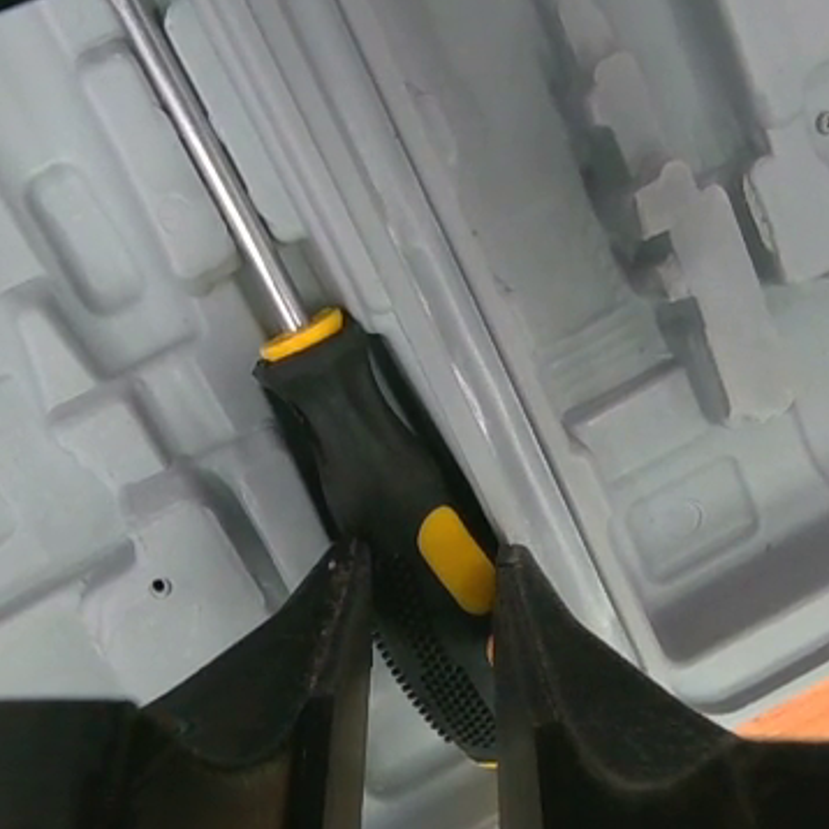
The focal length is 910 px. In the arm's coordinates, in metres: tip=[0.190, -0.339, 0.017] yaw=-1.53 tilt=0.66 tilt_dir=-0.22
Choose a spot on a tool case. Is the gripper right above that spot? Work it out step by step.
Tool case: at (737, 211)
Spot straight below the gripper: (431, 565)
Gap right in the image ≈ 0.052 m
Gap up in the image ≈ 0.058 m
Image right, in the arm's axes = (cos(yaw), sin(yaw)) = (cos(-1.53), sin(-1.53)) = (0.041, -0.999)
Image up, in the arm's axes = (-sin(yaw), cos(yaw)) = (0.999, 0.041)
Move = gap right * image right + gap up * image up = 0.052 * (0.041, -0.999) + 0.058 * (0.999, 0.041) = (0.060, -0.050) m
Target = tip + move = (0.190, -0.339) + (0.060, -0.050) = (0.250, -0.389) m
Length of the move = sqrt(0.060^2 + (-0.050)^2) = 0.078 m
Lined up (within 0.02 m)? 0.078 >= 0.02, so no
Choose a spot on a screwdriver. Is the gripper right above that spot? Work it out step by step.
Screwdriver: at (383, 478)
Spot straight below the gripper: (431, 565)
Gap right in the image ≈ -0.009 m
Gap up in the image ≈ 0.017 m
Image right, in the arm's axes = (cos(yaw), sin(yaw)) = (cos(-1.53), sin(-1.53)) = (0.041, -0.999)
Image up, in the arm's axes = (-sin(yaw), cos(yaw)) = (0.999, 0.041)
Move = gap right * image right + gap up * image up = -0.009 * (0.041, -0.999) + 0.017 * (0.999, 0.041) = (0.017, 0.010) m
Target = tip + move = (0.190, -0.339) + (0.017, 0.010) = (0.207, -0.329) m
Length of the move = sqrt(0.017^2 + 0.010^2) = 0.01972 m
Lined up (within 0.02 m)? 0.01972 < 0.02, so yes
